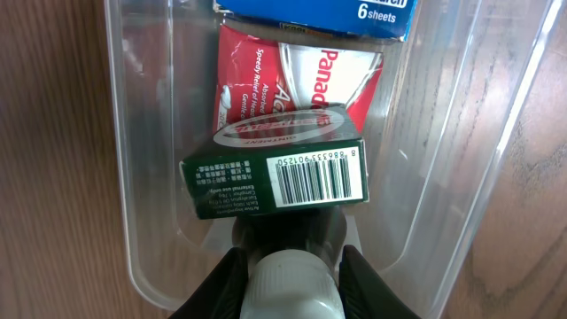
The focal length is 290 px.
| farther from viewpoint the spot at pixel x=262, y=122 vs the spot at pixel x=216, y=147 | spot at pixel x=262, y=122 |
| farther from viewpoint the spot at pixel x=471, y=117 vs the spot at pixel x=212, y=152 | spot at pixel x=471, y=117 |
| farther from viewpoint the spot at pixel x=94, y=289 vs the spot at pixel x=524, y=275 | spot at pixel x=94, y=289 |
| the spot at pixel x=39, y=252 z distance from camera (cm) | 24.8 |
